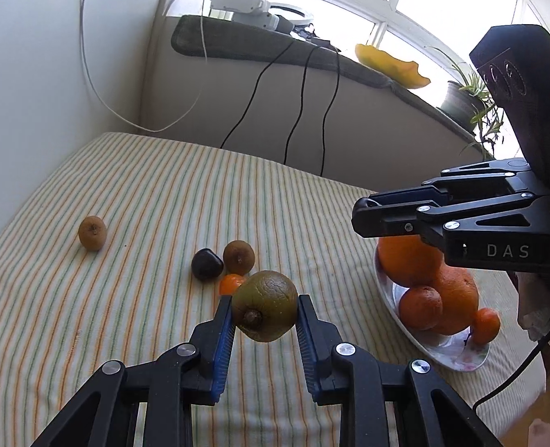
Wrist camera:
### Is the surface at (364, 252) or the surface at (115, 274) the nearer one?
A. the surface at (364, 252) B. the surface at (115, 274)
B. the surface at (115, 274)

### distance camera the surface at (361, 161)
A. 26.9 centimetres B. 52.7 centimetres
B. 52.7 centimetres

### Which of the surface at (456, 281) and the surface at (158, 88) is at the front, depth-wise?
A. the surface at (456, 281) B. the surface at (158, 88)
A. the surface at (456, 281)

### I'd like the distance from the camera to the surface at (363, 163).
A. 140.1 centimetres B. 86.2 centimetres C. 227.8 centimetres D. 53.0 centimetres
D. 53.0 centimetres

### Say whether the surface at (268, 185) is located less than 50 centimetres from the camera that shot this.
A. Yes B. No
A. Yes

### How far is it from the surface at (158, 88) over to the surface at (361, 161)?
A. 89.2 centimetres B. 176.7 centimetres C. 349.9 centimetres D. 45.1 centimetres
D. 45.1 centimetres

